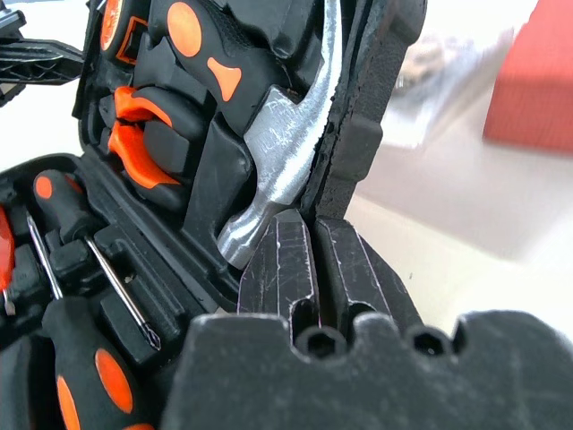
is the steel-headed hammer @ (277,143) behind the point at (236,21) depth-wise no
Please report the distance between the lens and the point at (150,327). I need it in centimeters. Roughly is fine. Its depth is about 14 cm.
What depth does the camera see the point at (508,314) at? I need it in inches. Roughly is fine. About 2 in.
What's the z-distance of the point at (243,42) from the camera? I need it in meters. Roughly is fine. The point at (243,42) sits about 0.13 m away.
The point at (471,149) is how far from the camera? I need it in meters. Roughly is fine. It's 0.24 m away.
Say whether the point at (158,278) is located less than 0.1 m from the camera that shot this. no
